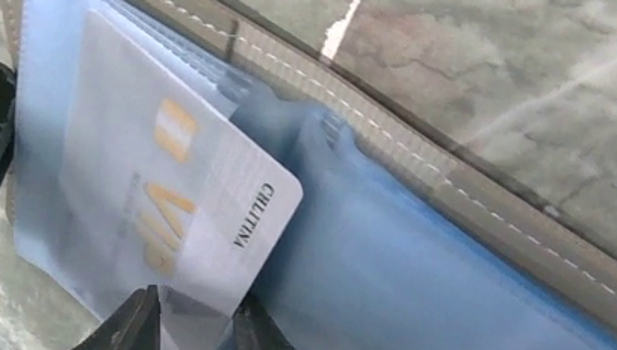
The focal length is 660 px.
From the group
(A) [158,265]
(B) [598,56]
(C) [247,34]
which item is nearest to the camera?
(B) [598,56]

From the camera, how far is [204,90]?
0.373ft

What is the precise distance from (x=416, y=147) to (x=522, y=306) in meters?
0.03

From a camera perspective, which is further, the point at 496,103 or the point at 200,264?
the point at 200,264

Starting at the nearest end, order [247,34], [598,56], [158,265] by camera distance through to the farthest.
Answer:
[598,56] < [247,34] < [158,265]

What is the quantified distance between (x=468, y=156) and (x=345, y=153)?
0.02 metres

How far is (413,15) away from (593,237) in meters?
0.04

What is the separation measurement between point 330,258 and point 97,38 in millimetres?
59

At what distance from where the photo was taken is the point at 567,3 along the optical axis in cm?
9.2

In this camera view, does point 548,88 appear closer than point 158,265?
Yes

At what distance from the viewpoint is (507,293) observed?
10.5cm

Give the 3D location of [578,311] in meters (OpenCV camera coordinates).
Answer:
(0.041, 0.021, 0.106)

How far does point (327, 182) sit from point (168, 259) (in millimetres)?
44

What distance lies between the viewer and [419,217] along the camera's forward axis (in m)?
0.11

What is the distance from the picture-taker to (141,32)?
11.5 cm

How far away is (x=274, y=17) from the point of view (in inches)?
4.59

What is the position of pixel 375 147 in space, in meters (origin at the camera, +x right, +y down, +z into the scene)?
(0.011, -0.004, 0.113)

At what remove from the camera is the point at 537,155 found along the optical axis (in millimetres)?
103

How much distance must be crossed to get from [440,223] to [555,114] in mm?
23

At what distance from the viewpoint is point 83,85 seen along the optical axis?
0.13 m

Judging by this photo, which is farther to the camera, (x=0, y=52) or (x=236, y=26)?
(x=0, y=52)

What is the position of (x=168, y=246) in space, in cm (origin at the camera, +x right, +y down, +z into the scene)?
(-3.0, 1.5, 13.7)

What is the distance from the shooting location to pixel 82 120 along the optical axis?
5.23 inches
